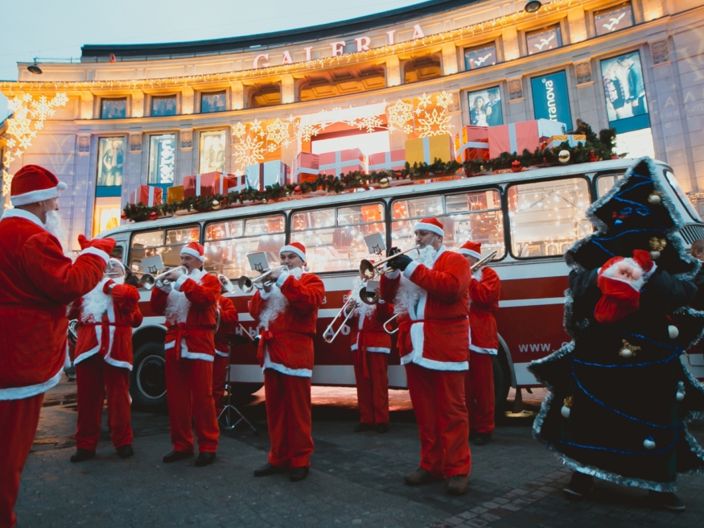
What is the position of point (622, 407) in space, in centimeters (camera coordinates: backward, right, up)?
(-304, 181, -96)

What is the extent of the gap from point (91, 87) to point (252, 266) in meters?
25.3

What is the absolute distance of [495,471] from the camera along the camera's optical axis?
158 inches

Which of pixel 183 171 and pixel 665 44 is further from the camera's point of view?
pixel 183 171

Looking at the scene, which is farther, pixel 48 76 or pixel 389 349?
pixel 48 76

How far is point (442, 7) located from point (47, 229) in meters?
24.8

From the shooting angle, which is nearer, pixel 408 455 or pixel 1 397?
pixel 1 397

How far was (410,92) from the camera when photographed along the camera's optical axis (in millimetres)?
22156

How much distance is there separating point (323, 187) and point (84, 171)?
2167 cm

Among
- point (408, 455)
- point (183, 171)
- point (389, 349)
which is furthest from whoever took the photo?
point (183, 171)

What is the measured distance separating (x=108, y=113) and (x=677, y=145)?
88.3 feet

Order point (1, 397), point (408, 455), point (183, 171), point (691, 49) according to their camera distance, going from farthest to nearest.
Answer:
point (183, 171)
point (691, 49)
point (408, 455)
point (1, 397)

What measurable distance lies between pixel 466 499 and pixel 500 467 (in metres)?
0.94

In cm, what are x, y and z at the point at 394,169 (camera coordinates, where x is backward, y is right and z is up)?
(-713, 67, 147)

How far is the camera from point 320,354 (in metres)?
6.90

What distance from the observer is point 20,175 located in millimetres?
3116

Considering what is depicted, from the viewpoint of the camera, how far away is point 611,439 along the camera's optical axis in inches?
121

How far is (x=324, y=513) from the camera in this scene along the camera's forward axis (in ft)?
10.4

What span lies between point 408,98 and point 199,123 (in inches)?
434

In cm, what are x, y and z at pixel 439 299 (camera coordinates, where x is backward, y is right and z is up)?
(-374, 72, -29)

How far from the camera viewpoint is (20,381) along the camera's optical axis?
8.80ft

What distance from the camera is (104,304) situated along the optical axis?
5.26m

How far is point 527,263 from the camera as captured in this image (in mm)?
5860
